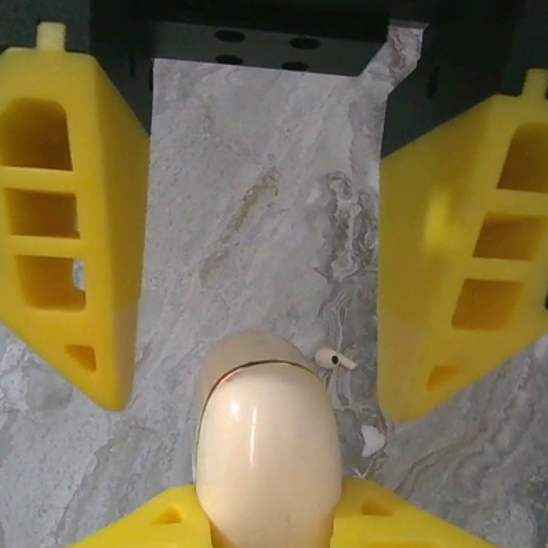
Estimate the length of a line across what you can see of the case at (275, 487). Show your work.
Physical size: about 2.2 cm
Edges: (196, 487), (341, 487)
Apparent size = 341 - 196 = 145 px
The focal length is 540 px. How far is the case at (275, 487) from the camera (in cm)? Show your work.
Distance = focal length * physical size / apparent size = 540 * 2.2 / 145 = 8.2 cm
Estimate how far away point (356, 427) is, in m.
0.379
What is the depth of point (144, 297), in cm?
38.1
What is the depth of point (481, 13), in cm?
7.6
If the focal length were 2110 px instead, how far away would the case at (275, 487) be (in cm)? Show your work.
Distance = focal length * physical size / apparent size = 2110 * 2.2 / 145 = 32.0 cm
